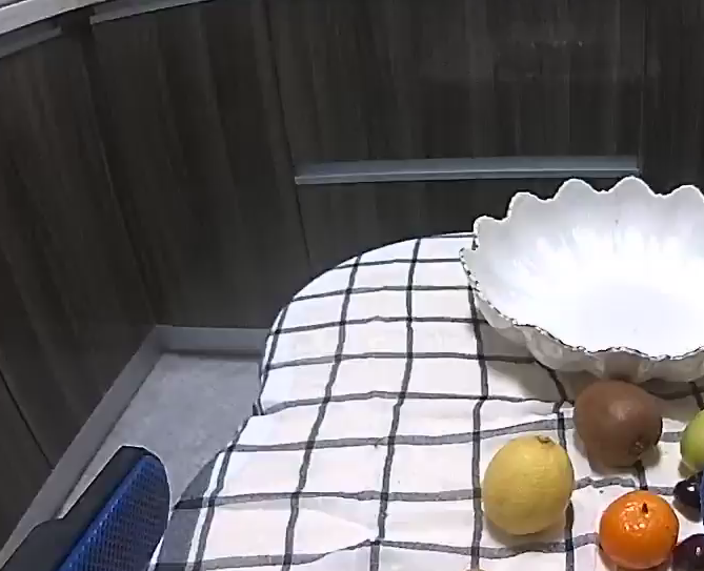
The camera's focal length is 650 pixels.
- Please estimate how far the spot at 69,565 lies from the spot at 358,90. [centimeters]
- 100.5 centimetres
- How far does the camera sit from the spot at 335,415 in centimeters?
- 49.1 centimetres
- Please tell me whether the spot at 69,565 or the spot at 671,96 is farther from the camera.
- The spot at 671,96
- Give me the range from the camera to the spot at 79,166. [centimeters]
- 111.0 centimetres
- What distance separates the spot at 87,222 from the camera in centimeters?
- 114.3 centimetres
- please estimate depth for the spot at 434,89
[centimeters]
- 98.9 centimetres
